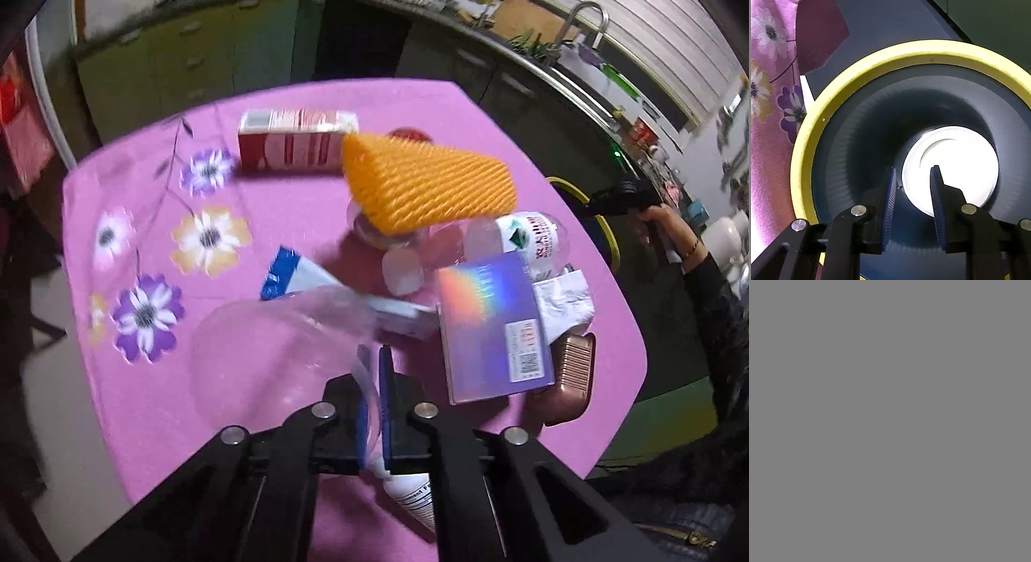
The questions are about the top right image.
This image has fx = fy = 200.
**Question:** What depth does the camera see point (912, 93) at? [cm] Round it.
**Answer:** 17 centimetres.

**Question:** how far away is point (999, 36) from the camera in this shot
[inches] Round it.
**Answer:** 16 inches.

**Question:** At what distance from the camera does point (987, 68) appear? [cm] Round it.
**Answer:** 13 centimetres.

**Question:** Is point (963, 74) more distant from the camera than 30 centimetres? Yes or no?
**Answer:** No.

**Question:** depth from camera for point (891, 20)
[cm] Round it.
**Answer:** 88 centimetres.

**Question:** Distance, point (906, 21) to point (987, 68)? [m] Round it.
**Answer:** 0.91 metres.

